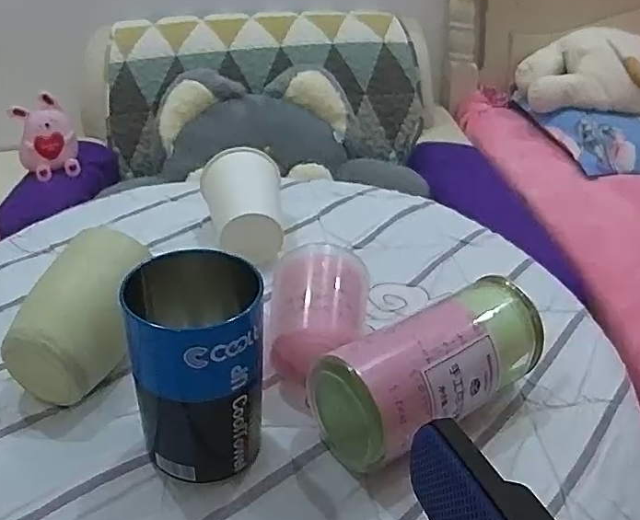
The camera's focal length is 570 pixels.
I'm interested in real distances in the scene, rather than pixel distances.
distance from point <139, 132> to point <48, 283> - 83.9 centimeters.
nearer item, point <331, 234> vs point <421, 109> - Point <331, 234>.
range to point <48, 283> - 31.4 centimeters.
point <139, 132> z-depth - 108.3 centimeters.
